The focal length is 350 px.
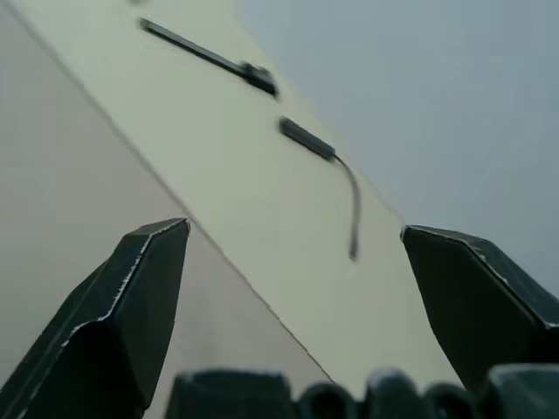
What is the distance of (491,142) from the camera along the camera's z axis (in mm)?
492

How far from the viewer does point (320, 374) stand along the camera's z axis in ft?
0.971

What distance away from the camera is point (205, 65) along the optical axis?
47.3cm

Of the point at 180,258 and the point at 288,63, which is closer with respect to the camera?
the point at 180,258

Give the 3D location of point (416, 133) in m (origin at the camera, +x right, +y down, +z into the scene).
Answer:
(0.216, -0.114, 0.523)

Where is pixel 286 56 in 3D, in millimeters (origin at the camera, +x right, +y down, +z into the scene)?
(19, -240, 539)

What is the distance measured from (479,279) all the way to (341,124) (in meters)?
0.510

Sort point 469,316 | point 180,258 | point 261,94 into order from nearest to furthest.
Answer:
point 469,316 < point 180,258 < point 261,94

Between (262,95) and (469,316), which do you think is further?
(262,95)

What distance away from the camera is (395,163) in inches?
21.52

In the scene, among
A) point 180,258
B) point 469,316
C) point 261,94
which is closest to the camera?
point 469,316

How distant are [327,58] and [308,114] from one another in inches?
3.51

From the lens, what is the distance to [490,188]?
0.516 metres

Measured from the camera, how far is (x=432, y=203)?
55.1 centimetres

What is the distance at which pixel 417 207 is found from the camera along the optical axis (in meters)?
0.560

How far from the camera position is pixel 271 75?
55.6 cm

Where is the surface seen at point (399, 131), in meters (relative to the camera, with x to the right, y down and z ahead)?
(0.193, -0.120, 0.529)

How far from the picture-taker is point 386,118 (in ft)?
1.734

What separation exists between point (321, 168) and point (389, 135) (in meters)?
0.117

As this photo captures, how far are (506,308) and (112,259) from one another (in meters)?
0.075

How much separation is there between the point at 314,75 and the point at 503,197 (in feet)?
1.123

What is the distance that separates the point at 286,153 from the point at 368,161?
0.146 m

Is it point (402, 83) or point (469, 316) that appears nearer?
point (469, 316)
